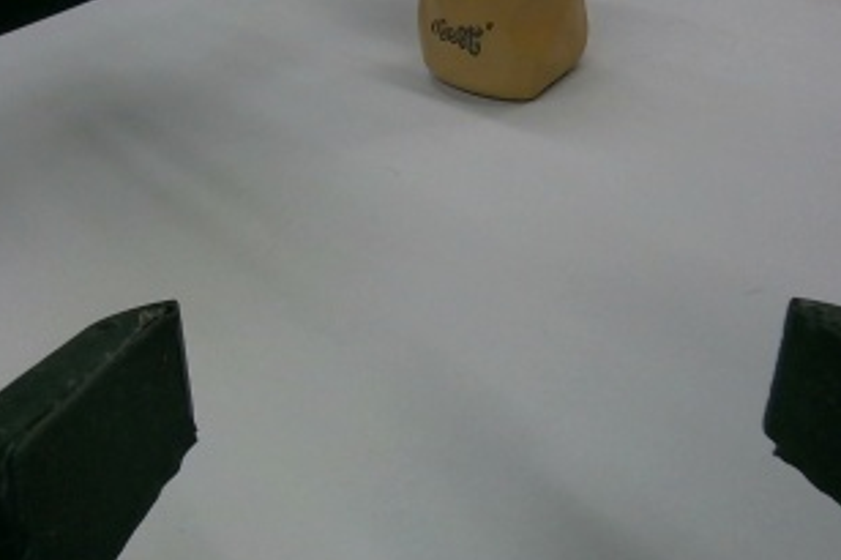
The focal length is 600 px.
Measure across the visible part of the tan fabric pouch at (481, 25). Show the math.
Real size ≈ 8.0 cm
Opposite edges: (419, 25), (585, 25)
Size in pixels = 585 - 419 = 166 px
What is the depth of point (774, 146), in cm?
23.4
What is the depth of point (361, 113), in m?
0.307
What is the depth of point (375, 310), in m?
0.207
